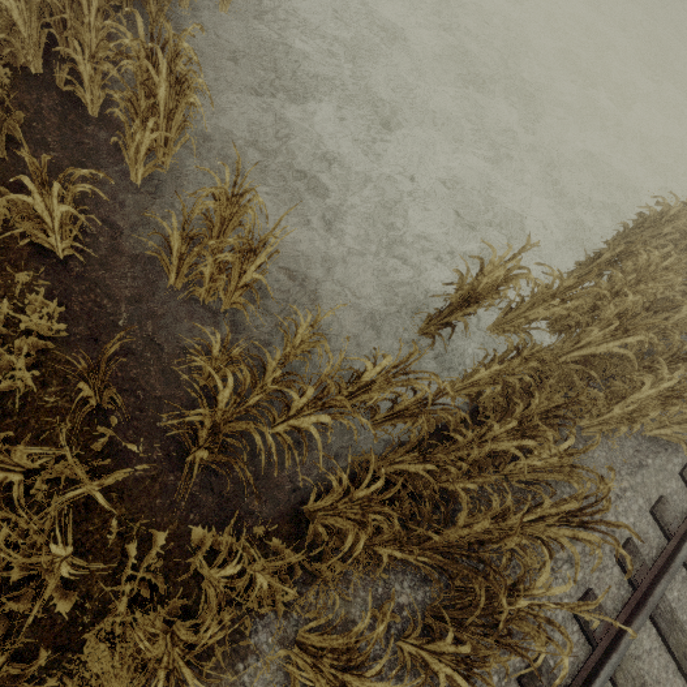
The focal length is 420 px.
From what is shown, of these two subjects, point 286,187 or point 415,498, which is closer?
point 415,498

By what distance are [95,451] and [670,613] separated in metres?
6.95

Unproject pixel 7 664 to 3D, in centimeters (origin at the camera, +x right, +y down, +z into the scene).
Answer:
(-260, 246, 322)

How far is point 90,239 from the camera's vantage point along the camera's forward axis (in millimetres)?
4663

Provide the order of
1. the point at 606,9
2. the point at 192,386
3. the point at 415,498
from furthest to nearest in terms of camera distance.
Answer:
the point at 606,9
the point at 415,498
the point at 192,386

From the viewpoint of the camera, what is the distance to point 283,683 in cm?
369

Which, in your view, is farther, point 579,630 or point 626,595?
point 626,595

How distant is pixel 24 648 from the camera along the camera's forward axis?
11.2 ft

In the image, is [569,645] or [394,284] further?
[394,284]

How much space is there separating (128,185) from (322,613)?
530 cm

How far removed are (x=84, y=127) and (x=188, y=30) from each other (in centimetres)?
204

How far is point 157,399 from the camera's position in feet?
14.6

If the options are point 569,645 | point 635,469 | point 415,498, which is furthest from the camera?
point 635,469

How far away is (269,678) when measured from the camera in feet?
12.0

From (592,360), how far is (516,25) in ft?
36.0

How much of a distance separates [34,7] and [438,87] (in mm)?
7596

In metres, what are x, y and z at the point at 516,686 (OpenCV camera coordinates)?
(1.69, 3.36, 4.40)

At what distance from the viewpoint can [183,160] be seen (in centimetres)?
557

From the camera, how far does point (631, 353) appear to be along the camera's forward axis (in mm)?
5900

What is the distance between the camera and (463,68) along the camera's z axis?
9.88 m

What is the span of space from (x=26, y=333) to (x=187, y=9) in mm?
5994

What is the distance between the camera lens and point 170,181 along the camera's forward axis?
537cm

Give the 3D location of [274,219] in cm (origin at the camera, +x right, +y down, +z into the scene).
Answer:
(-102, -182, 594)
